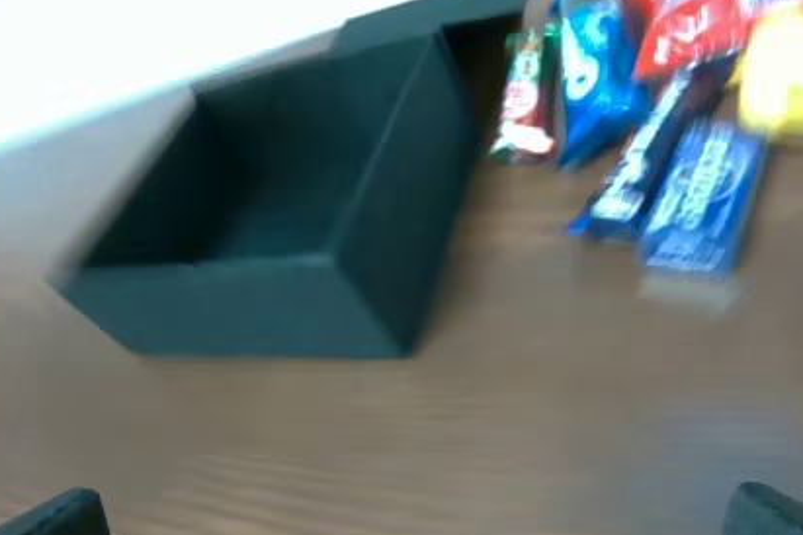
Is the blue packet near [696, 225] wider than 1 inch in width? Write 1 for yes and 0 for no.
1
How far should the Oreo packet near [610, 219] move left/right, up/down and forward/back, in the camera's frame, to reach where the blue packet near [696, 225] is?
Right 1.1 inches; down 0.3 inches; back 1.2 inches.
